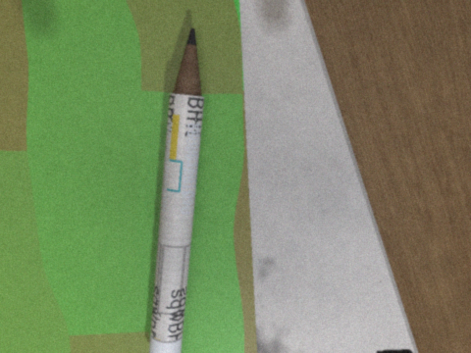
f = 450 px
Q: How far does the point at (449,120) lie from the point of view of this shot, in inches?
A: around 32.9 inches
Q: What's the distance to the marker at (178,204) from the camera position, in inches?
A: around 6.8 inches
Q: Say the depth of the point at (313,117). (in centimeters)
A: around 18.4 centimeters
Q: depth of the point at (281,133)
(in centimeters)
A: around 18.5 centimeters
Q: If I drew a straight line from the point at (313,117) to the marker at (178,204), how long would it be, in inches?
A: around 2.6 inches
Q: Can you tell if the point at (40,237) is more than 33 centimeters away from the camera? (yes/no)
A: no
